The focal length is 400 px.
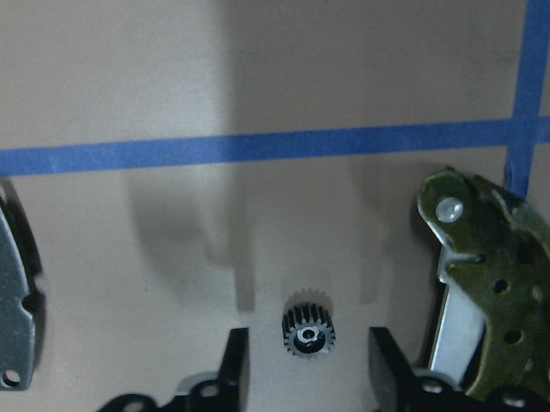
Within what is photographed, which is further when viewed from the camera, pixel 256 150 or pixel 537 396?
pixel 256 150

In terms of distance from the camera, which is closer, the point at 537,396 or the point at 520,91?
the point at 537,396

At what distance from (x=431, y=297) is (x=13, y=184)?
0.557ft

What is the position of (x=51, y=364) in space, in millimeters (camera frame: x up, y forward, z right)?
(-68, 173, -98)

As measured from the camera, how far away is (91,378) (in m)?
0.177

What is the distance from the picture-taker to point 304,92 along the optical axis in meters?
0.137

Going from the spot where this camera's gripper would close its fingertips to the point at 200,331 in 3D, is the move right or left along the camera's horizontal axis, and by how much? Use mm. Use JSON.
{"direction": "left", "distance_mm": 45}

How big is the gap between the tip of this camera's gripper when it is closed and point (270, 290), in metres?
0.028

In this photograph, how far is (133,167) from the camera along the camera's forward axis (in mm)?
143

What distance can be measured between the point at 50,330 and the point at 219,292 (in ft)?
0.240

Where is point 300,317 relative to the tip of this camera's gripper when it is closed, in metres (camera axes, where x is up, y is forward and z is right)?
(0.013, 0.003, -0.003)

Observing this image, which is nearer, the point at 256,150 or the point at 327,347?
the point at 256,150

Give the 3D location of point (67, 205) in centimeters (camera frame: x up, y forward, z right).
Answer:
(0.1, 14.7, -7.8)

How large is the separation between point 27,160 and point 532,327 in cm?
20.0

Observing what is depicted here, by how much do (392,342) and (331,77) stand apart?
0.311ft

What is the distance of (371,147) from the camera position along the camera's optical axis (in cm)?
14.5

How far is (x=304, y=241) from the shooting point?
158mm

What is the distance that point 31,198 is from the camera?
0.477ft

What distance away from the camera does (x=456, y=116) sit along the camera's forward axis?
0.143 metres

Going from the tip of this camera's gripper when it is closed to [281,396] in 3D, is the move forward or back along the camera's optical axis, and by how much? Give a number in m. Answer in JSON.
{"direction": "forward", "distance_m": 0.026}

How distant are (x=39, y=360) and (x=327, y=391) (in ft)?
0.424

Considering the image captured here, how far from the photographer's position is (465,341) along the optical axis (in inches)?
6.43

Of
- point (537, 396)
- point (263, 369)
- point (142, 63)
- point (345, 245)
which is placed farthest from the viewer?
point (263, 369)

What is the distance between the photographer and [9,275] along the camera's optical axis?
14.5cm

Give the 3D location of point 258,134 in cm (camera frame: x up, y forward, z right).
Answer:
(2.6, 14.1, -0.7)

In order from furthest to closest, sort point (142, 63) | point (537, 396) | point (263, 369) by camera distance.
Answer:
point (263, 369) → point (142, 63) → point (537, 396)

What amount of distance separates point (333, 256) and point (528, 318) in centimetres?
7.9
